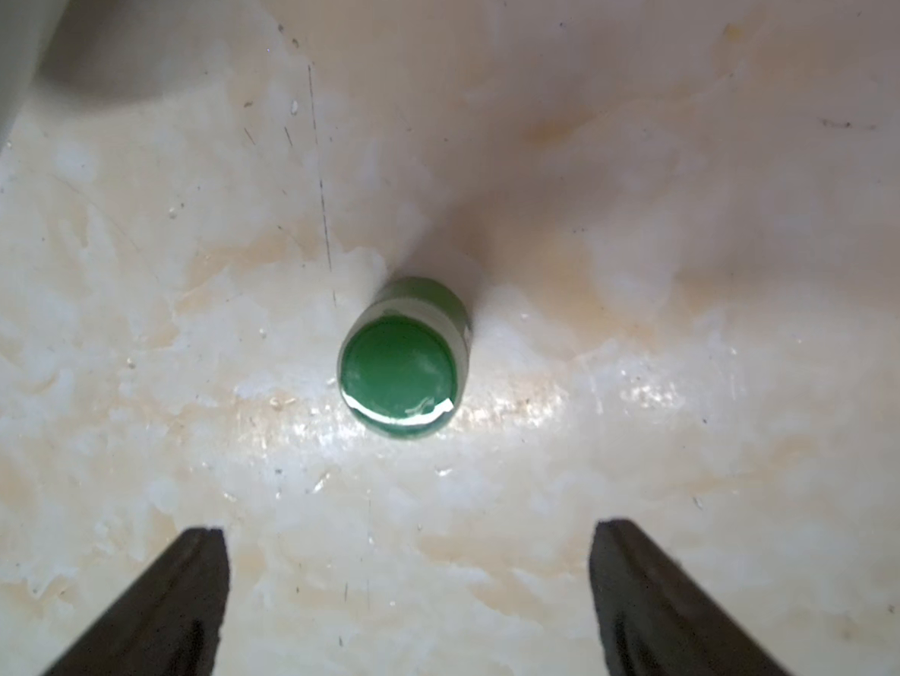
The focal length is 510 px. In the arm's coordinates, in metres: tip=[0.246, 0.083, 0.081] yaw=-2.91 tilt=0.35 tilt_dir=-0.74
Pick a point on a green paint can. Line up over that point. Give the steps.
Green paint can: at (405, 349)
Going straight down, the gripper lands at: (451, 403)
Gap right in the picture ≈ -0.007 m
Gap up in the picture ≈ 0.027 m
Picture right, in the arm's axes = (cos(yaw), sin(yaw)) = (cos(-2.91), sin(-2.91)) = (-0.973, -0.230)
Picture up, in the arm's axes = (-sin(yaw), cos(yaw)) = (0.230, -0.973)
Move = gap right × picture right + gap up × picture up = -0.007 × (-0.973, -0.230) + 0.027 × (0.230, -0.973) = (0.013, -0.025) m
Goal = tip + move = (0.246, 0.083) + (0.013, -0.025) = (0.259, 0.058) m
Distance to move = √(0.013² + (-0.025)²) = 0.028 m
Lined up before moving (within 0.02 m)? 0.028 ≥ 0.02, so no
